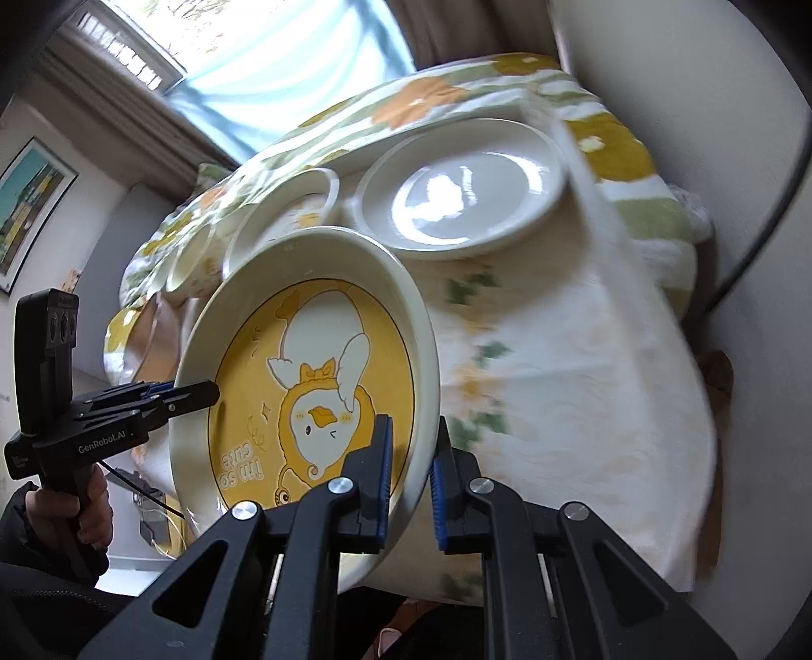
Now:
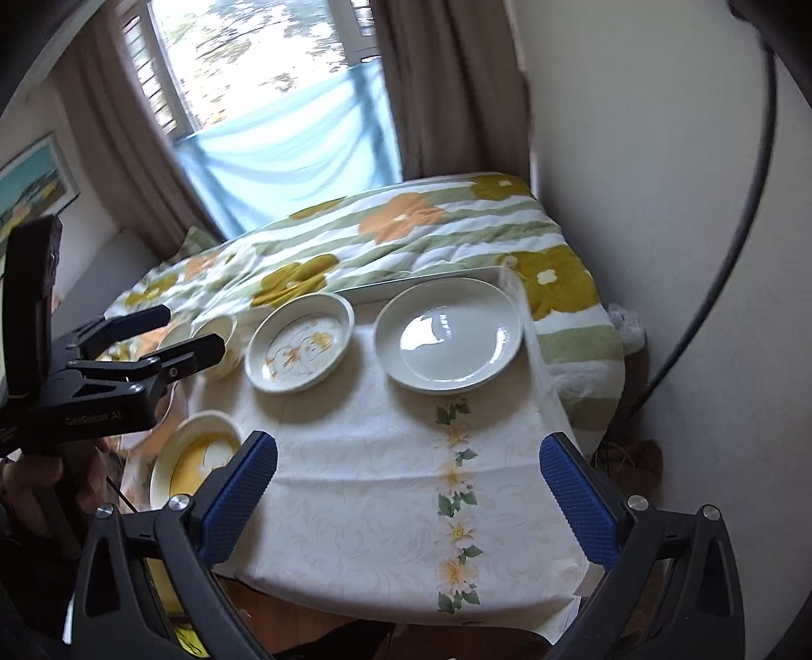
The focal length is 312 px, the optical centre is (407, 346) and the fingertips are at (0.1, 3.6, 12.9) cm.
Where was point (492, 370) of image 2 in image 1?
[524, 218]
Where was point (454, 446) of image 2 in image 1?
[475, 337]
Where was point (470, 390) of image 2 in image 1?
[494, 250]
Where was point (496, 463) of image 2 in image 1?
[541, 364]
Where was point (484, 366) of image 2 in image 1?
[512, 216]
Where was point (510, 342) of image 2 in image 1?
[549, 182]
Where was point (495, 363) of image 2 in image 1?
[529, 210]
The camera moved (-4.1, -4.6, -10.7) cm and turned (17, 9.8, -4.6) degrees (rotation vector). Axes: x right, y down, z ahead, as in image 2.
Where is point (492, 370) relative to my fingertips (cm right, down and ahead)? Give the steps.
In image 1: (524, 218)
Lens distortion: too large to triangulate
Estimated depth ≈ 33.2 cm
Right of the camera ≈ 9.3 cm
Down from the camera ≈ 2.6 cm
From the fingertips = (right, down, depth) − fingertips = (9.3, 2.6, 33.2) − (0.1, 3.6, 12.9) = (9.2, -1.0, 20.3) cm
Is that point where the fingertips would close? no
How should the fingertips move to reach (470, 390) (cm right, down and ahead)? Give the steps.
In image 1: (494, 250)
Lens distortion: too large to triangulate
Estimated depth ≈ 33.9 cm
Right of the camera ≈ 7.0 cm
Down from the camera ≈ 4.9 cm
From the fingertips = (right, down, depth) − fingertips = (7.0, 4.9, 33.9) − (0.1, 3.6, 12.9) = (6.9, 1.3, 21.0) cm
Is that point where the fingertips would close? no
